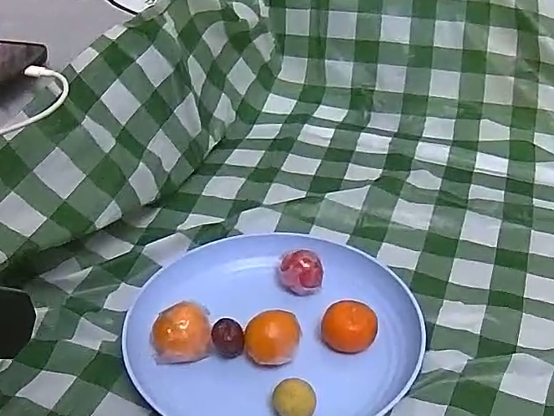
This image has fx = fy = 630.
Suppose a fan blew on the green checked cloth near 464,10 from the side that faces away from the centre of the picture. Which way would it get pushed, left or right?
left
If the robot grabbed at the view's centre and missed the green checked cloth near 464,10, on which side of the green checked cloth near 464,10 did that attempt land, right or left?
left
